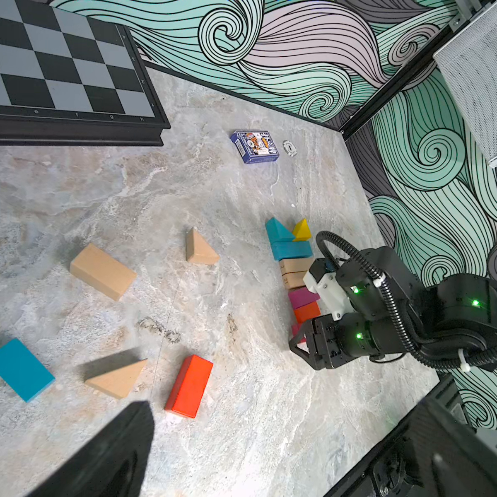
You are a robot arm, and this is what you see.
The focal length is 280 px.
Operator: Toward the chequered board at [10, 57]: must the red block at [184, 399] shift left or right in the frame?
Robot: Left.
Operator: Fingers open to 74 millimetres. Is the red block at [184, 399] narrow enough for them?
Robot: Yes.
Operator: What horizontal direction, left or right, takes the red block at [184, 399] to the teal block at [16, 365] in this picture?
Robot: Left.
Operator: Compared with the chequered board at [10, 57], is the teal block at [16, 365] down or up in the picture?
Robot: Down.
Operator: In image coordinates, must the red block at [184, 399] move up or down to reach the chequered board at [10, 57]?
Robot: Up.
